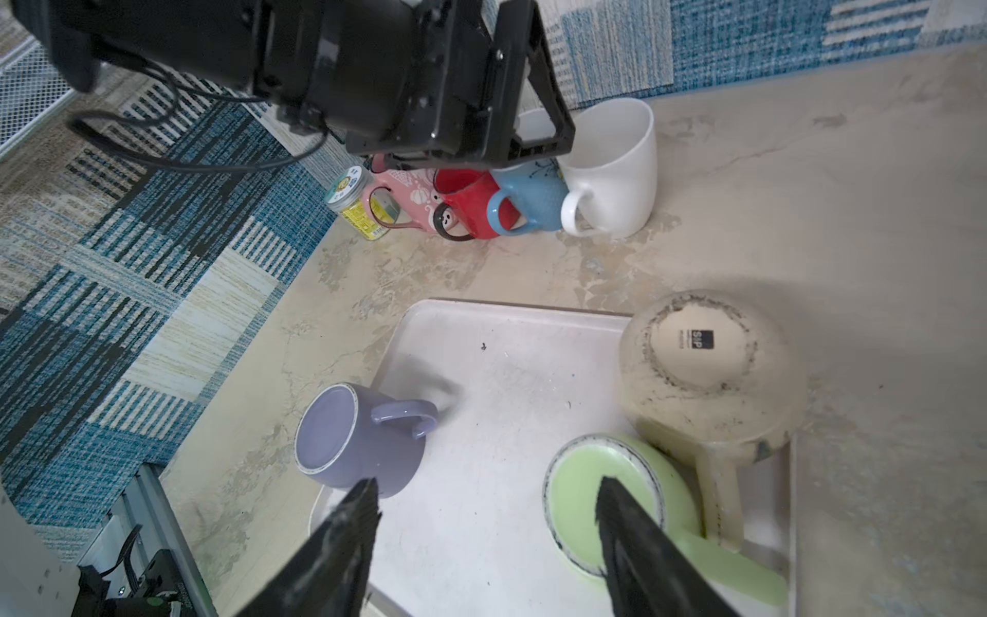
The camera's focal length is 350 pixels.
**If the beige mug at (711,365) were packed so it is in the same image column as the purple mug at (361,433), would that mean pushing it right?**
no

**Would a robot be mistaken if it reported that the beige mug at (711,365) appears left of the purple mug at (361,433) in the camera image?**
yes

